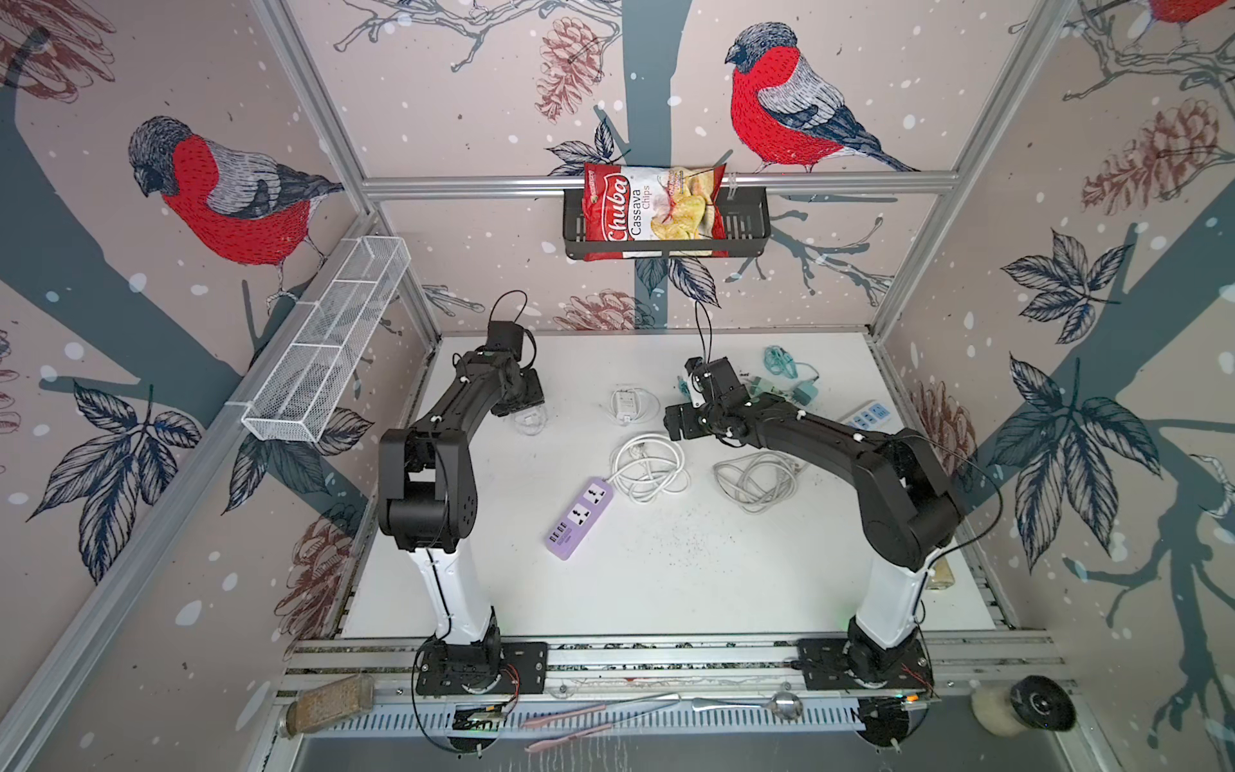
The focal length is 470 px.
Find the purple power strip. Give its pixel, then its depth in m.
(579, 520), 0.880 m
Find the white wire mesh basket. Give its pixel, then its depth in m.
(304, 387), 0.730 m
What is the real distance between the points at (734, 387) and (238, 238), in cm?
78.2
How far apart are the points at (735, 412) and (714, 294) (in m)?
0.584
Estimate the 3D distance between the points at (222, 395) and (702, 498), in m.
0.793
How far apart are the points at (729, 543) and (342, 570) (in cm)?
74.2
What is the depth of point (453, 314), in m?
1.244
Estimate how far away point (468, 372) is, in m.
0.673
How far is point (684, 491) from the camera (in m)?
0.941
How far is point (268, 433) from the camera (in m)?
0.668
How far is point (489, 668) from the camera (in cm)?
68.1
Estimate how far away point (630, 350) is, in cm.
129.1
